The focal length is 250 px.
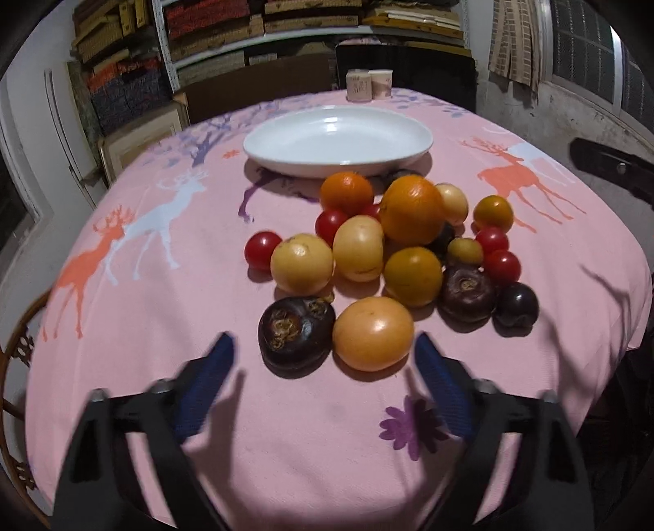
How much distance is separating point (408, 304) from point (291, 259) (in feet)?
0.249

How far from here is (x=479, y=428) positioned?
0.162 ft

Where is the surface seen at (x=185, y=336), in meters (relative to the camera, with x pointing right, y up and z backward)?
(-0.096, -0.047, -0.153)

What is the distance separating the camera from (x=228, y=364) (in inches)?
4.08

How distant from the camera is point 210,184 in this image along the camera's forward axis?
303 mm

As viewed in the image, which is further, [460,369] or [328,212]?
[328,212]

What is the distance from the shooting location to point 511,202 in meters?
0.220

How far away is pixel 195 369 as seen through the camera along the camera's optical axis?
8.1cm

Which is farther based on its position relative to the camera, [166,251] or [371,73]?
[371,73]

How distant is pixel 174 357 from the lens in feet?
0.465

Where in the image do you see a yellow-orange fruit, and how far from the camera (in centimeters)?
[373,333], 11.9 centimeters

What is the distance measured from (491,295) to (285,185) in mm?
231

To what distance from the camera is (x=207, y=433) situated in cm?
10.7

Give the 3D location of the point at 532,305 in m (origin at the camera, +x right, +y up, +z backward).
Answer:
(0.133, -0.023, -0.117)

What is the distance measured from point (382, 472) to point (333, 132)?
16.52 inches

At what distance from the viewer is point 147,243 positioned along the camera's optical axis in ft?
0.755

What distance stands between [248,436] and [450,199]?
0.220 m

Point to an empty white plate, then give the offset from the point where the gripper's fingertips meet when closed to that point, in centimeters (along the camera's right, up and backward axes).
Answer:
(338,139), offset (2.3, 22.8, -20.9)

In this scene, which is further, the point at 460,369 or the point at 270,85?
the point at 270,85

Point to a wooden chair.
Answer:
(16, 347)
